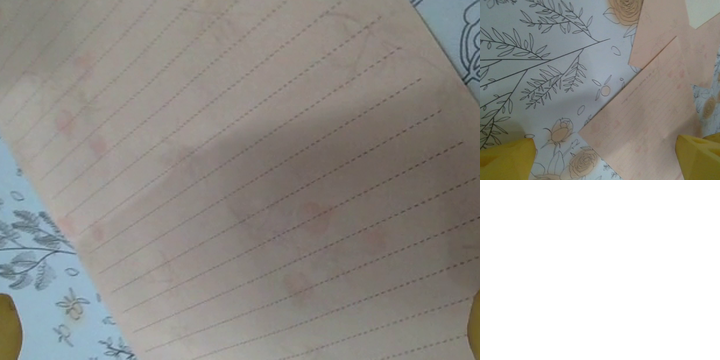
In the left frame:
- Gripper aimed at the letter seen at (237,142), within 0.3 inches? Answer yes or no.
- No
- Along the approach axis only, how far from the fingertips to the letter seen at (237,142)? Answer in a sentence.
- For the fingertips to be even with the letter seen at (237,142), the arm must advance 4.2 centimetres.
